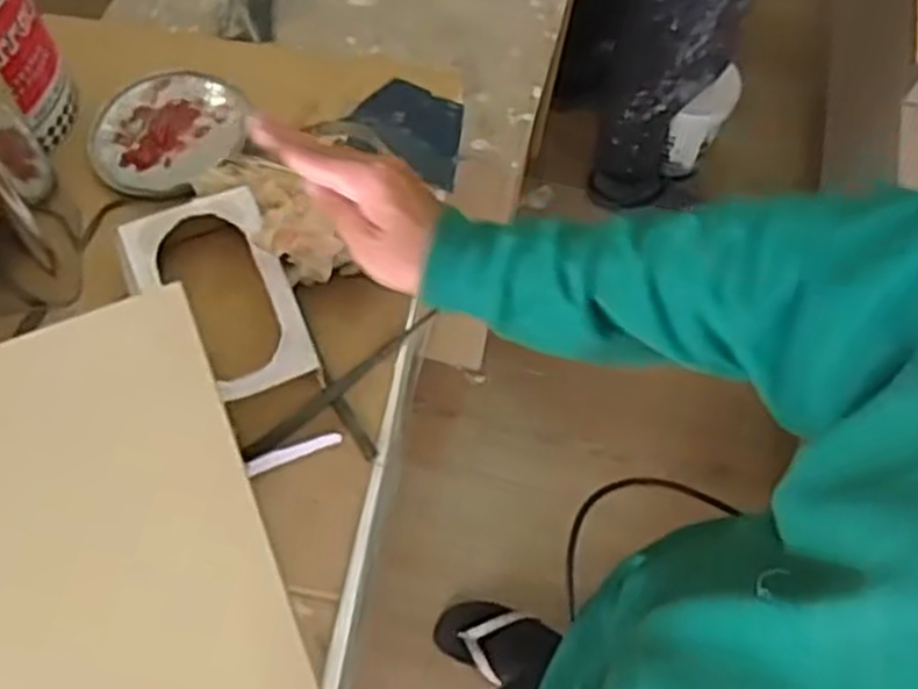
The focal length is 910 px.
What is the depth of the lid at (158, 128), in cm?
88.0
